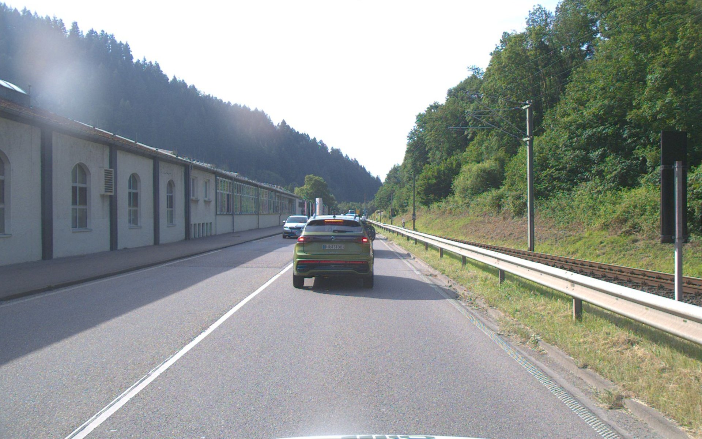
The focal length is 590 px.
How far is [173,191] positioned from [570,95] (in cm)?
2826

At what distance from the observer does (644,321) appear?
5839 millimetres

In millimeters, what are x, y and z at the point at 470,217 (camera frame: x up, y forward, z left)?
(-195, 66850, -12813)

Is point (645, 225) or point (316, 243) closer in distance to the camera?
point (316, 243)

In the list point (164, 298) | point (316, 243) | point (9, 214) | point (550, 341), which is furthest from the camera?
point (9, 214)

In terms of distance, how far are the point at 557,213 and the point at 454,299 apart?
3426 cm

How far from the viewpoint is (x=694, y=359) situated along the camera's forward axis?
5.68 meters

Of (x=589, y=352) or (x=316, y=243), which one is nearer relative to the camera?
(x=589, y=352)

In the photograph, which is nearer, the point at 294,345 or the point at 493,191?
the point at 294,345

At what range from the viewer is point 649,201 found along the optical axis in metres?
31.8

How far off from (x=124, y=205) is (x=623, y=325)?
20.8 metres

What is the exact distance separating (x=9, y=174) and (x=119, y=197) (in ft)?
24.5

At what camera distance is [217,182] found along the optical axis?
45579 mm

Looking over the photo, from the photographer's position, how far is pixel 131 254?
2139cm

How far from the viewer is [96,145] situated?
2120cm

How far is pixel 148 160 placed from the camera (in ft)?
87.5

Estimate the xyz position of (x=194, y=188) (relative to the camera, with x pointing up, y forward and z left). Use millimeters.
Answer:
(1534, 35082, 9646)

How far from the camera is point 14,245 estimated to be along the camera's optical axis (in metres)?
16.0

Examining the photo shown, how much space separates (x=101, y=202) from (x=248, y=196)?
30.1m

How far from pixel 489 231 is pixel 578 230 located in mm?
12941

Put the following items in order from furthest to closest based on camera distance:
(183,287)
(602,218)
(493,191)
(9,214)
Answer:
(493,191) > (602,218) > (9,214) > (183,287)

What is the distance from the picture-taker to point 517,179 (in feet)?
158

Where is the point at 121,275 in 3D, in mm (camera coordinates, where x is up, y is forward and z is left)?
(-1430, 14866, 5931)
